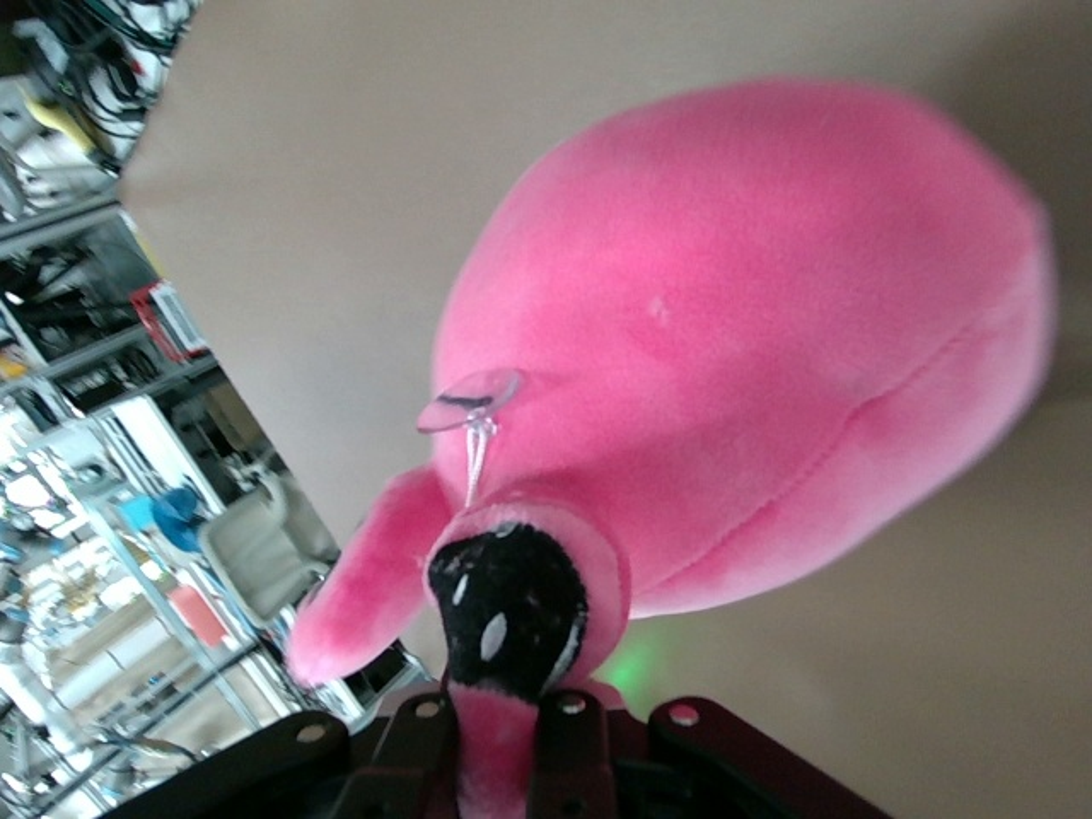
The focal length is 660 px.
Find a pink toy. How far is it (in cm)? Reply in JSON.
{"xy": [756, 302], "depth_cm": 14.6}
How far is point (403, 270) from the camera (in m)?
0.724
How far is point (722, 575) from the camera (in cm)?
15.5
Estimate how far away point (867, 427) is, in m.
0.158
